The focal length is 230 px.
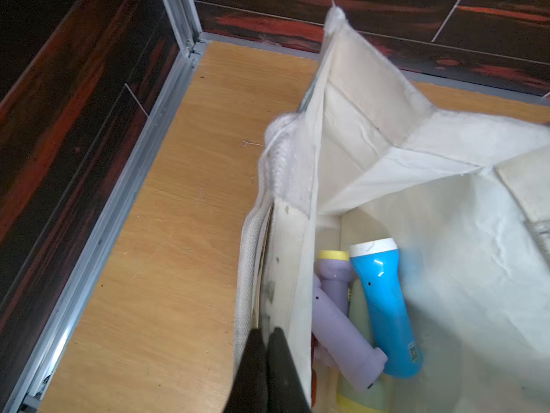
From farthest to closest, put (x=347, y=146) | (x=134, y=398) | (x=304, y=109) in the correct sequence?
1. (x=134, y=398)
2. (x=347, y=146)
3. (x=304, y=109)

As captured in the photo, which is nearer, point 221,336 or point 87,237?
point 221,336

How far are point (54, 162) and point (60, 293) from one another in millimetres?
202

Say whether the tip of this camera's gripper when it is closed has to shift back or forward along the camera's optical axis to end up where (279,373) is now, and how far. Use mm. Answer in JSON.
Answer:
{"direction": "back", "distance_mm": 25}

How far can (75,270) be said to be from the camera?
359mm

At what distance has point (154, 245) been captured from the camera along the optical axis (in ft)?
1.09

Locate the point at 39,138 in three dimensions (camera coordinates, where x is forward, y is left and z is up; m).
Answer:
(0.272, 0.297, 0.081)

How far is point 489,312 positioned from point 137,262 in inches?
15.19

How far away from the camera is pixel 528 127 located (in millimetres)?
125

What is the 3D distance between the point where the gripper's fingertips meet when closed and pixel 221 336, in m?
0.24

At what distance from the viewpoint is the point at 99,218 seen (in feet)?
1.27

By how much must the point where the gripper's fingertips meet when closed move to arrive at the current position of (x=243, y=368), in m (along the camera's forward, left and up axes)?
(-0.023, 0.004, 0.003)

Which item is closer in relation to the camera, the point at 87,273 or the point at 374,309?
the point at 374,309

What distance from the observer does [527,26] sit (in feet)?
1.21

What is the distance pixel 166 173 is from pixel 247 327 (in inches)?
13.35

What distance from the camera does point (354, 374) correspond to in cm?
20.7

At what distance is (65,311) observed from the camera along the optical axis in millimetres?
339

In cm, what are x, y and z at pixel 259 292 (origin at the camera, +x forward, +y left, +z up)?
(9.2, 0.6, -3.2)

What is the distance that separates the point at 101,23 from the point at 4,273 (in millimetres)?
341

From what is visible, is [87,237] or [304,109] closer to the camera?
[304,109]

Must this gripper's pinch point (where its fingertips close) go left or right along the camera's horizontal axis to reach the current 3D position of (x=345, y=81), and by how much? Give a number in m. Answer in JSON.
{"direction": "right", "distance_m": 0.042}

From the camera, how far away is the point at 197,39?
474mm

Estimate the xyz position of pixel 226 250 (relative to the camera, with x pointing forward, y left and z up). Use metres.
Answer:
(0.332, 0.071, -0.060)

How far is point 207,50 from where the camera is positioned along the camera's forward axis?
1.487ft

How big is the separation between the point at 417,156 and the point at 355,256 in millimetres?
115

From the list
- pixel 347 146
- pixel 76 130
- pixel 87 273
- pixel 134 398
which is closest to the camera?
pixel 347 146

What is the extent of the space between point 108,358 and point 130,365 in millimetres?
32
